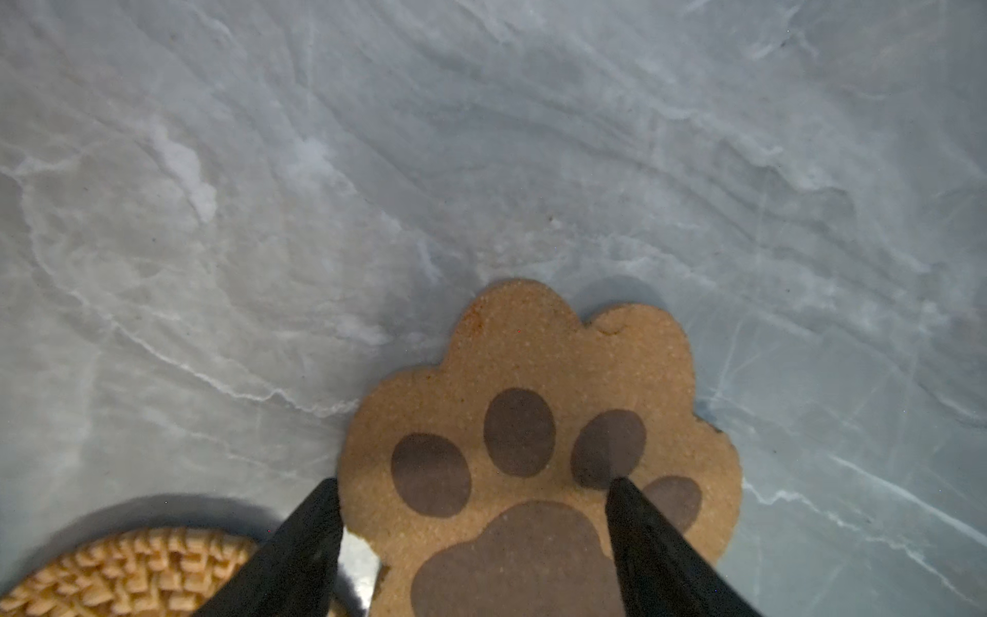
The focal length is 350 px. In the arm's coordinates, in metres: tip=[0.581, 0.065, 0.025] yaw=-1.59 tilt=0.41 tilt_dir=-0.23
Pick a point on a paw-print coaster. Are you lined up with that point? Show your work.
Paw-print coaster: at (488, 448)
Where the gripper would land: (476, 490)
Gap right in the image ≈ 0.004 m
Gap up in the image ≈ 0.011 m
Image right, in the arm's axes = (cos(yaw), sin(yaw)) = (cos(-1.59), sin(-1.59)) = (-0.019, -1.000)
Image up, in the arm's axes = (-sin(yaw), cos(yaw)) = (1.000, -0.019)
Move = gap right * image right + gap up * image up = 0.004 * (-0.019, -1.000) + 0.011 * (1.000, -0.019) = (0.011, -0.004) m
Goal = tip + move = (0.581, 0.065) + (0.011, -0.004) = (0.592, 0.061) m
Length of the move = sqrt(0.011^2 + (-0.004)^2) = 0.012 m
Lined up (within 0.02 m)? 0.012 < 0.02, so yes
